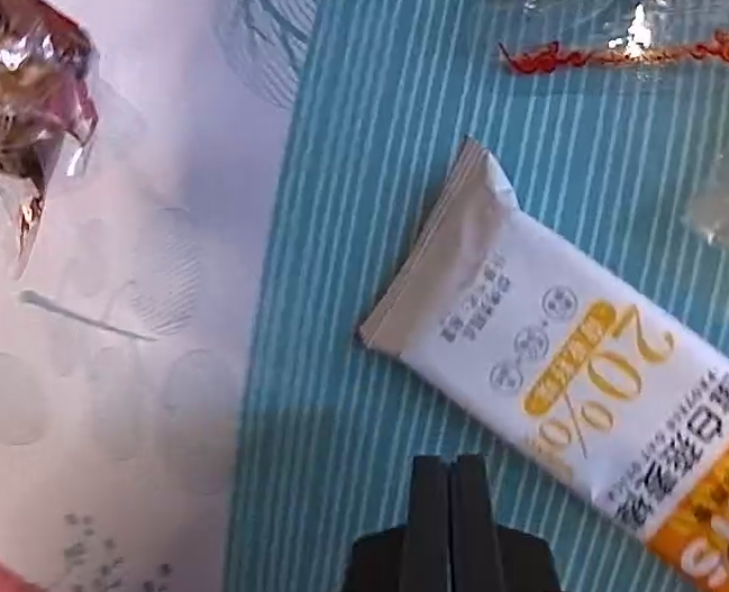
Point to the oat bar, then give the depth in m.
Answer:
[649, 421], 0.119 m

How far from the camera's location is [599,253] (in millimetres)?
136

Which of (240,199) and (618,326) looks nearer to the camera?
(618,326)

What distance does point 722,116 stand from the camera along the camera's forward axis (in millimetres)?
123

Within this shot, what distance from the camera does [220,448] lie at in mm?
179

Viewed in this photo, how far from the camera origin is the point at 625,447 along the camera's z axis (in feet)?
0.397

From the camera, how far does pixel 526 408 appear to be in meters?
0.131

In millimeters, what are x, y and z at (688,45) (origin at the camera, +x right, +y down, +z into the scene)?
(66, -52, 124)

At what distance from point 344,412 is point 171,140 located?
0.088 m

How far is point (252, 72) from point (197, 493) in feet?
0.377

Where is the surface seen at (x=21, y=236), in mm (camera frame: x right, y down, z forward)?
(-117, -20, 213)

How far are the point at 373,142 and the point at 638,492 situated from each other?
0.096m

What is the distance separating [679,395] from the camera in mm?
116

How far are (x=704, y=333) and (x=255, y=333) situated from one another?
0.106 m

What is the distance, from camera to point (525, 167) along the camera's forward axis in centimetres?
14.2

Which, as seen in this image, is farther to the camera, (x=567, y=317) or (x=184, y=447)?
(x=184, y=447)

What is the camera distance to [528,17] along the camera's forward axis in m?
0.139

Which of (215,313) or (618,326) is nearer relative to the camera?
(618,326)
